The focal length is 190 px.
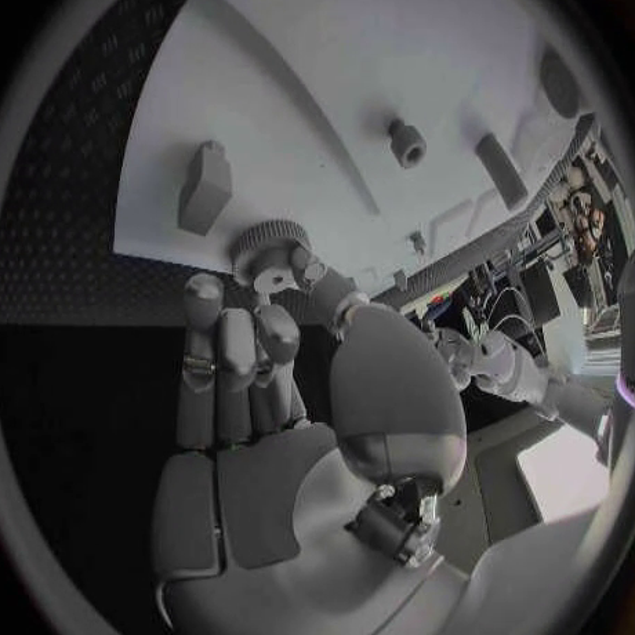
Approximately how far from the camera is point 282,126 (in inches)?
2.44

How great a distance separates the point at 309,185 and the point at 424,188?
0.09 metres

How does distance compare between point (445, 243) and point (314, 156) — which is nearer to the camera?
point (314, 156)

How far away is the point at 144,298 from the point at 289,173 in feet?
0.49

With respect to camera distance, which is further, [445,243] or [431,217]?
[445,243]

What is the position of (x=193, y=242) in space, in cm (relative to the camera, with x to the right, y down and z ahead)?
(-7.8, -3.9, 9.8)

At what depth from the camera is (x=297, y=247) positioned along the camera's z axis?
116 mm

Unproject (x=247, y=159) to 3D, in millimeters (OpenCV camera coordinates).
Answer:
(-32, -58, 70)

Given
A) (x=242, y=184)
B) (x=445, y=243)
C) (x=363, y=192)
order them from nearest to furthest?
(x=242, y=184) → (x=363, y=192) → (x=445, y=243)

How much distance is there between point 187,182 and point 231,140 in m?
0.02

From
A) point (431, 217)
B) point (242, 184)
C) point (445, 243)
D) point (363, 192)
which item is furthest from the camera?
point (445, 243)

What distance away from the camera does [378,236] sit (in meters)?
0.17

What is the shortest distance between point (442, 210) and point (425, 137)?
0.10 metres

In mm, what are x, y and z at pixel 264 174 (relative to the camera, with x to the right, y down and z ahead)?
(-26, -57, 80)

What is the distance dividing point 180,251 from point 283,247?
7.1 cm

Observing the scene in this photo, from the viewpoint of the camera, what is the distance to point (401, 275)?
0.921 ft

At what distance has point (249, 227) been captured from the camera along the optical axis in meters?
0.11

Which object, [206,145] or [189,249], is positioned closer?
[206,145]

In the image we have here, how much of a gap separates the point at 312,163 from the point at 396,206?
0.08 m

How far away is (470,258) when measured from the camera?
0.40 m

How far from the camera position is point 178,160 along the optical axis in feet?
0.18

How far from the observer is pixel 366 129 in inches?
2.58

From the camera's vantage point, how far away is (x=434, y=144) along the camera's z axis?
7.9 centimetres
